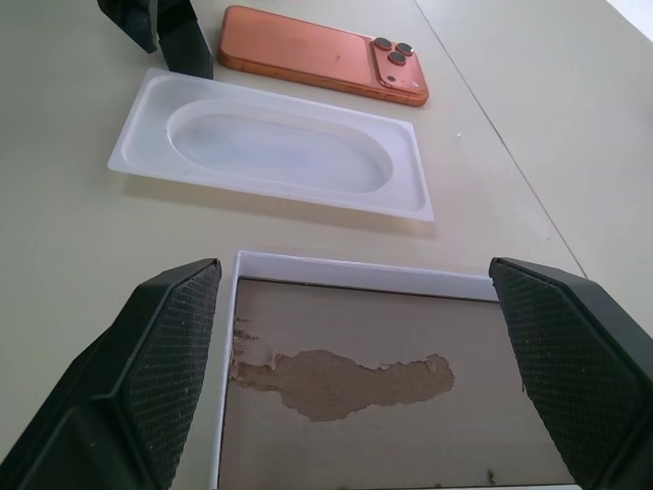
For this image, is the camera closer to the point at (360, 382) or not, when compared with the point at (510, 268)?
no
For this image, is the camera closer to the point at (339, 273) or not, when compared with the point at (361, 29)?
yes
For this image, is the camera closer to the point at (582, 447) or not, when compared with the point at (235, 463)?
yes
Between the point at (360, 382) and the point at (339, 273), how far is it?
2.1 inches
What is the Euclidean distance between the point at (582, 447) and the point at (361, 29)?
16.1 inches
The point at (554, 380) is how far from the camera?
2.9 inches
